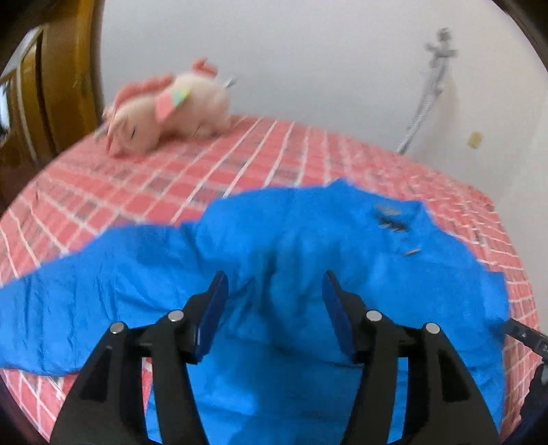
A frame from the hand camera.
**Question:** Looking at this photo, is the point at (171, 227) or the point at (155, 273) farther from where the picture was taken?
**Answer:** The point at (171, 227).

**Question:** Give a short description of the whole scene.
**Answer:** Black gripper fingers reach over a bed with a reddish plaid cover, where a large piece of blue fabric is spread out. A pale plush toy with pink details sits toward the back left. Behind the bed is a white wall, with some brown woodwork at the left edge.

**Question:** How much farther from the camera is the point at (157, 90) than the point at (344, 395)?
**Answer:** 7.6 inches.

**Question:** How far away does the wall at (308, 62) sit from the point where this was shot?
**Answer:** 27.4 inches.

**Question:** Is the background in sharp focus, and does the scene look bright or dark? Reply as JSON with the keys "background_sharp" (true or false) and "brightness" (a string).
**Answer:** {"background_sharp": false, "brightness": "bright"}

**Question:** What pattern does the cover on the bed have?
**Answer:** Reddish plaid with pale lines

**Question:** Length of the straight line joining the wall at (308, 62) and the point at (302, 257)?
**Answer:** 34.7 inches.

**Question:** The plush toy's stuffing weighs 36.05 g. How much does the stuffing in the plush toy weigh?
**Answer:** The stuffing in the plush toy weighs 36.05 g.

